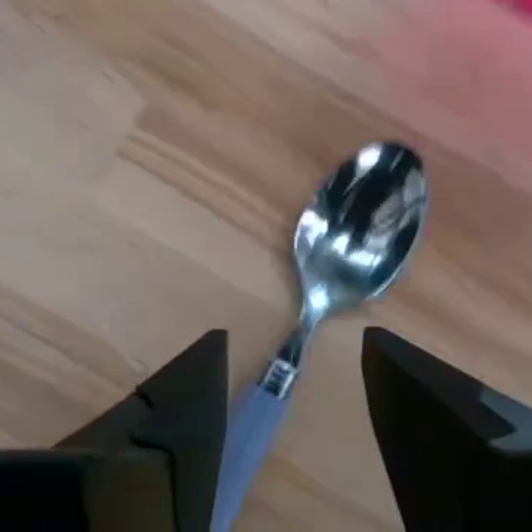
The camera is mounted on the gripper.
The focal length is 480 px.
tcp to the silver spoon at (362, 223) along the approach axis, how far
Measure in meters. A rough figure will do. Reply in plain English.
0.04m more.
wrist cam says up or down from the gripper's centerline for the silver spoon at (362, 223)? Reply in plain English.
The gripper should go up.
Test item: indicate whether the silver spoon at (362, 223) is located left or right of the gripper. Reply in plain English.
Confirmed: right.
